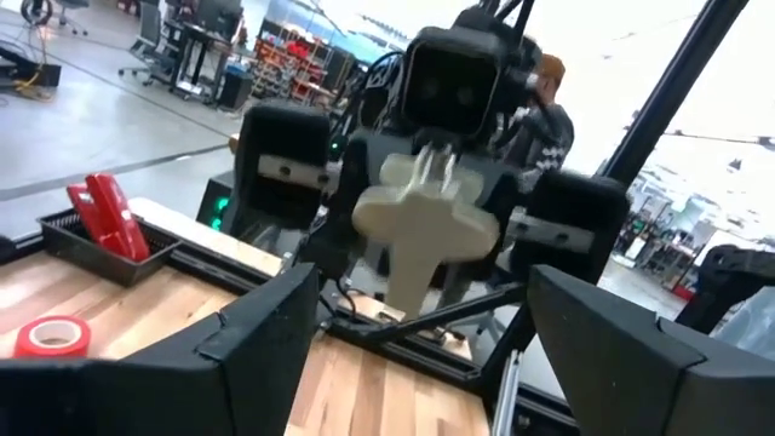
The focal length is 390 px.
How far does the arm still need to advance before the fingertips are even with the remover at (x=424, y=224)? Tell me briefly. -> About 10 mm along the axis.
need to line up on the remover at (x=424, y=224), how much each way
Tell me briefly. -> 0 mm to the left and 16 mm up should do it.
